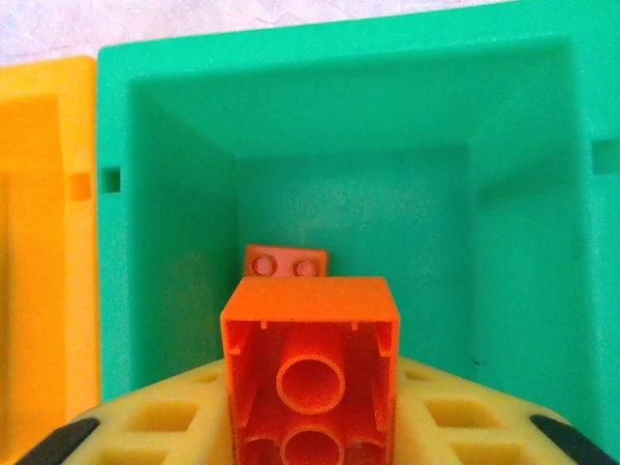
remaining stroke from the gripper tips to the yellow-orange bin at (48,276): 87mm
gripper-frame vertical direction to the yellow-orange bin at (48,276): down
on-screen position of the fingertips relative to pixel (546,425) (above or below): above
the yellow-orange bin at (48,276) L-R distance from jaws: left 127mm
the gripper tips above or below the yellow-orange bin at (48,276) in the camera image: below
